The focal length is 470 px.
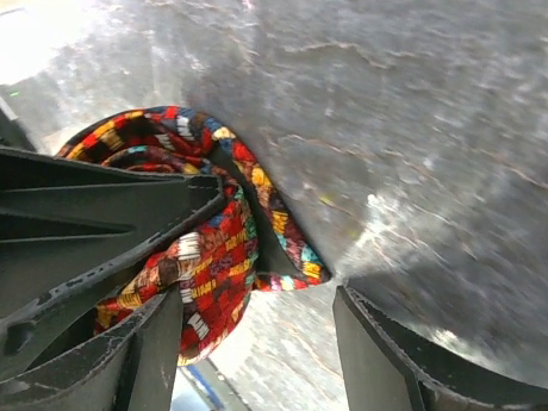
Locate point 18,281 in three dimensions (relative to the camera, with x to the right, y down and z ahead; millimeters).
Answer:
(-72, 21, 128)

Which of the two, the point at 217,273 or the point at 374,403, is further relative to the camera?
the point at 217,273

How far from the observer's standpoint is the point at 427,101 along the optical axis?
0.09 meters

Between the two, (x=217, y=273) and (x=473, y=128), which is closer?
(x=473, y=128)

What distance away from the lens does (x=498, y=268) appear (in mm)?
98

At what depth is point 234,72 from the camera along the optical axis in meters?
0.14

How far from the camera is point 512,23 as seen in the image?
0.240 feet

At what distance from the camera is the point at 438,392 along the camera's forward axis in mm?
67

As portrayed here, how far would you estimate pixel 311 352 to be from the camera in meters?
0.19

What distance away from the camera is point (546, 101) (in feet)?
0.25

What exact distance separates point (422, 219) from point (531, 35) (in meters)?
0.05

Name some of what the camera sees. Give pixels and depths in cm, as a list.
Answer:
- roll (213,244): 14.6 cm

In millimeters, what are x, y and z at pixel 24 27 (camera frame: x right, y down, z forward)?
(-142, -101, 266)

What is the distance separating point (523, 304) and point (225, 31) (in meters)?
0.10

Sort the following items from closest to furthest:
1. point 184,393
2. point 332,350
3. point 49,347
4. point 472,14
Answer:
point 472,14
point 49,347
point 332,350
point 184,393

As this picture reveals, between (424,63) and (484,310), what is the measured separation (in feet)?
0.19

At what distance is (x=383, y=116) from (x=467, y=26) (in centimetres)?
2.7

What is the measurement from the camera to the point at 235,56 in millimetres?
130
